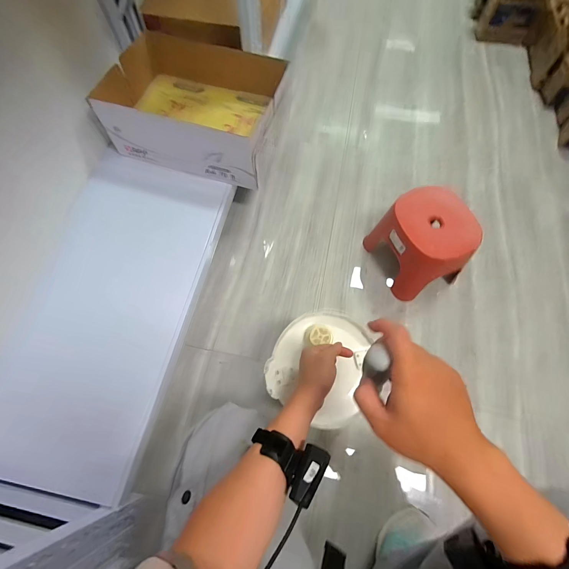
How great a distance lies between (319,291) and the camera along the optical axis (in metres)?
0.90

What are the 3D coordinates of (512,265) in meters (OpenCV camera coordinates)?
(0.710, -0.060, 0.962)

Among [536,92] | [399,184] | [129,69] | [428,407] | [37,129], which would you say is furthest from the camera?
[536,92]

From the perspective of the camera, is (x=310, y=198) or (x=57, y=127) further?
(x=310, y=198)

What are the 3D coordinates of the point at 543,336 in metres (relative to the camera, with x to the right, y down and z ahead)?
(0.728, 0.147, 0.870)

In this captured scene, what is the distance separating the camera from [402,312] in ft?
2.91

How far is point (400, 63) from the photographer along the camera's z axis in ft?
4.57

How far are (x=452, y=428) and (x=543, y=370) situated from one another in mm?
791

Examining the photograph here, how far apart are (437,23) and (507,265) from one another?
137.4 centimetres

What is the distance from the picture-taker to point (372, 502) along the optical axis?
692 millimetres

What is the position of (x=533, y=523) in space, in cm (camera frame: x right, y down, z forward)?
(19.0, 18.2, 23.5)

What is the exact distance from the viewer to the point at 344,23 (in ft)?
4.85

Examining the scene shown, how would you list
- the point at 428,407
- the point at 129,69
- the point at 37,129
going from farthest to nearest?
1. the point at 129,69
2. the point at 37,129
3. the point at 428,407

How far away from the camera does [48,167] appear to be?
0.76 m

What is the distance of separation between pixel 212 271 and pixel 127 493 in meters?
0.55

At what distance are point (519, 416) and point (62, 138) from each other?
53.03 inches

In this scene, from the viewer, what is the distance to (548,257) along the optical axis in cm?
98.1

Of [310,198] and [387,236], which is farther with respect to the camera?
[310,198]

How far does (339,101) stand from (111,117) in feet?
2.78

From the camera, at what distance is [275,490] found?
389 mm

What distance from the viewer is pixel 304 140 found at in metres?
1.12

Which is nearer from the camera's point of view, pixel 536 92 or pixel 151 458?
pixel 151 458

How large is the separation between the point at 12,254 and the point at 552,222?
5.136 feet
